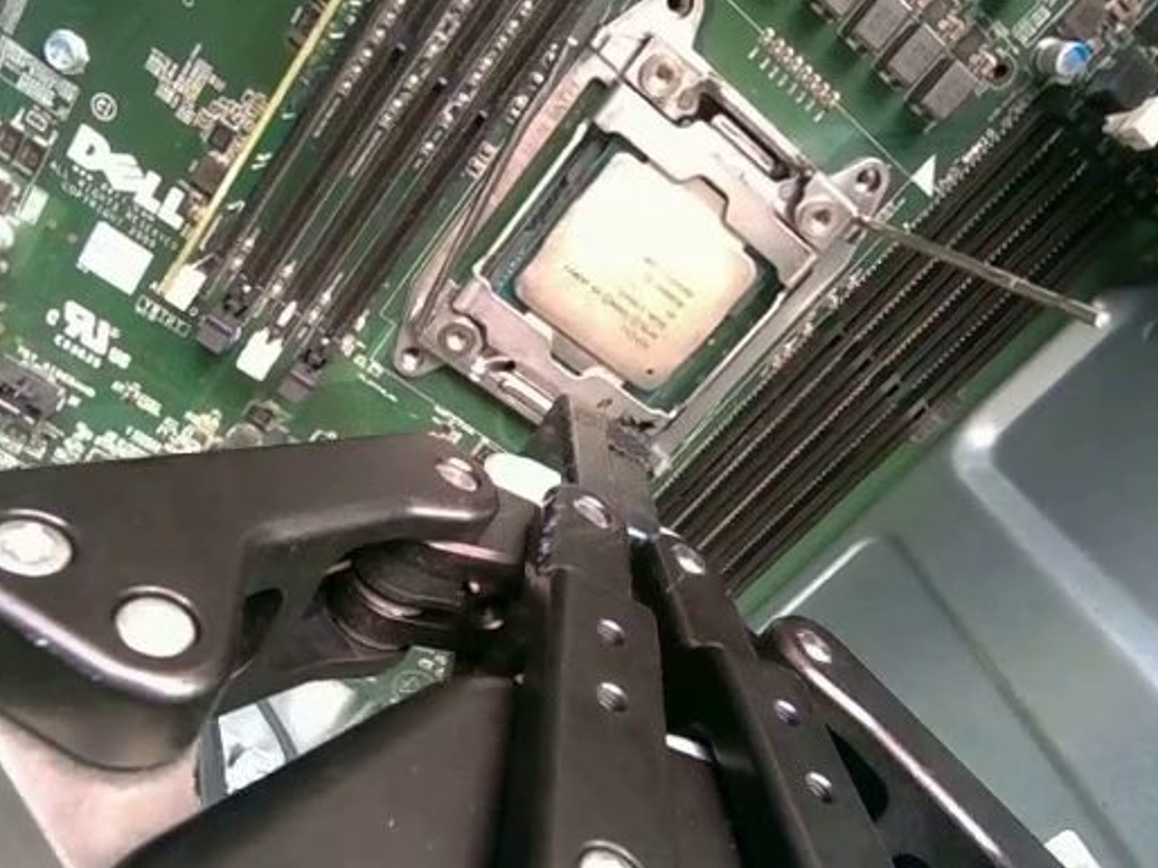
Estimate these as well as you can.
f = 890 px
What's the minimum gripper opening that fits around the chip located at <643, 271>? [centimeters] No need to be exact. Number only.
4

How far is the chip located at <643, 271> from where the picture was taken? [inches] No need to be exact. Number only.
8

